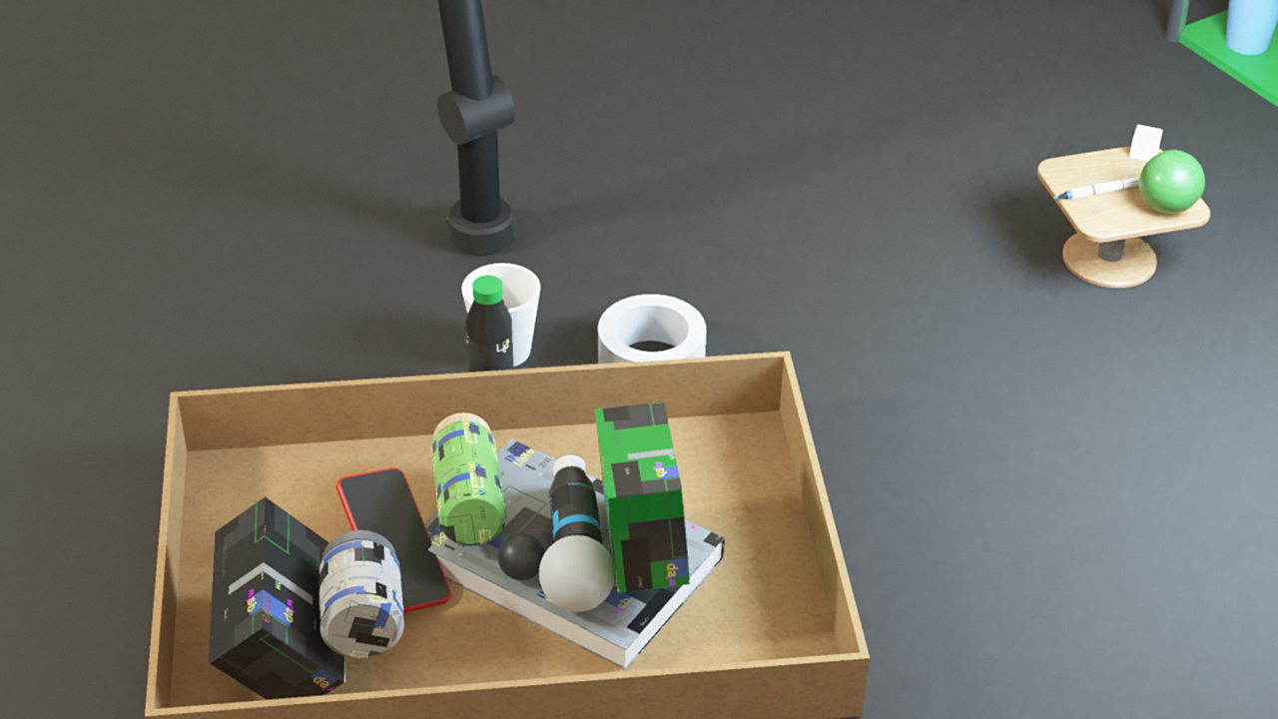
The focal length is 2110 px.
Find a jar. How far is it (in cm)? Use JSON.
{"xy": [467, 480], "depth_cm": 189.5}
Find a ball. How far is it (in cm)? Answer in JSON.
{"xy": [520, 556], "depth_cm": 187.3}
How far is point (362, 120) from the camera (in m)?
2.51
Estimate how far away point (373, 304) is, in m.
2.25
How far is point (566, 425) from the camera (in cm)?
209.8
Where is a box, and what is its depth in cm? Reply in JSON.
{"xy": [642, 497], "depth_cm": 179.7}
